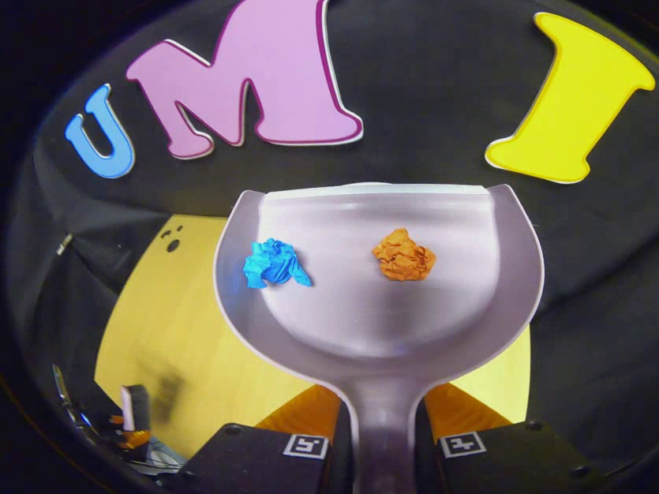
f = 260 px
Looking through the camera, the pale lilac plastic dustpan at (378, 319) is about 14.7 centimetres away.
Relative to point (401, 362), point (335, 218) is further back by 6.0 centimetres.
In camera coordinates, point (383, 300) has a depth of 15.2 centimetres.
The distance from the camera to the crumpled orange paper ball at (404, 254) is 16.1 centimetres.
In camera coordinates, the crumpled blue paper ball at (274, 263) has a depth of 17.5 centimetres.
